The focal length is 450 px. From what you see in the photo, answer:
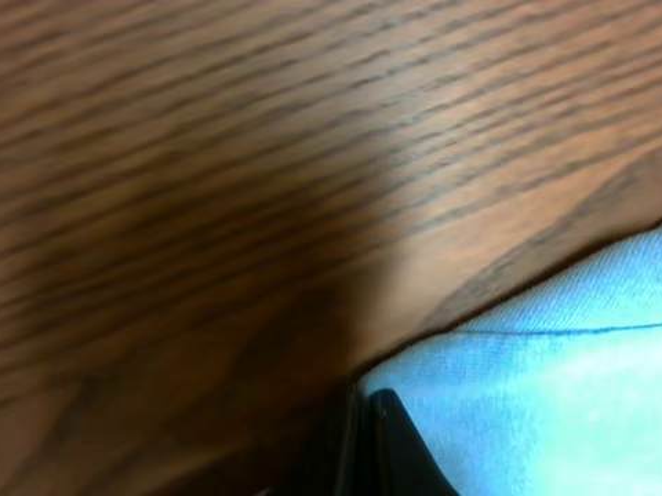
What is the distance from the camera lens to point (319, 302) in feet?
0.32

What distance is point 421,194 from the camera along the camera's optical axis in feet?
0.31

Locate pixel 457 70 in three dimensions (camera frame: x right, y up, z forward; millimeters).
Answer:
(27, 37, 92)

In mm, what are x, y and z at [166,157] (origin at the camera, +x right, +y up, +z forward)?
(-34, 18, 95)

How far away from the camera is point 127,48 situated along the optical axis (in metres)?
0.09

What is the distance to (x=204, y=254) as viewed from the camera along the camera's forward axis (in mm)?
97

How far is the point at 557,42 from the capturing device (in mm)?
91

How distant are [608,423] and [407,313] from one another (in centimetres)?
5.8

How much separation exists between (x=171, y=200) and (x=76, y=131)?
22 millimetres

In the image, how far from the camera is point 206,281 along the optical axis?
98 millimetres

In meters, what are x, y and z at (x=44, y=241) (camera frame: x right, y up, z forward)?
(-0.059, 0.001, 0.097)

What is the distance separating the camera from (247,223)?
9.6 centimetres

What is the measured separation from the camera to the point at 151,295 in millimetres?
98

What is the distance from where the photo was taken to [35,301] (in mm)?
98

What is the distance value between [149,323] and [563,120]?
0.10 metres

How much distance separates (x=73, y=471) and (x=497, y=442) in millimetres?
96

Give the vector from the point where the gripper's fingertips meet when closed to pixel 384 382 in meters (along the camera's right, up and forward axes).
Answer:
(0.004, 0.004, 0.004)

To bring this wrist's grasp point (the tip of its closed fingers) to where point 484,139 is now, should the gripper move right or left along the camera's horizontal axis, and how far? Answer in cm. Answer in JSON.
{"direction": "right", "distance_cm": 2.6}

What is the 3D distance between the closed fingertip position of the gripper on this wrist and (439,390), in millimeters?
17

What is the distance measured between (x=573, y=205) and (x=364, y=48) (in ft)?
0.19

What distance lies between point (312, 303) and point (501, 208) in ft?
0.15

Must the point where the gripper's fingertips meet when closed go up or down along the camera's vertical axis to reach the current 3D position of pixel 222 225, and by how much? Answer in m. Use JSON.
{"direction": "up", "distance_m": 0.039}
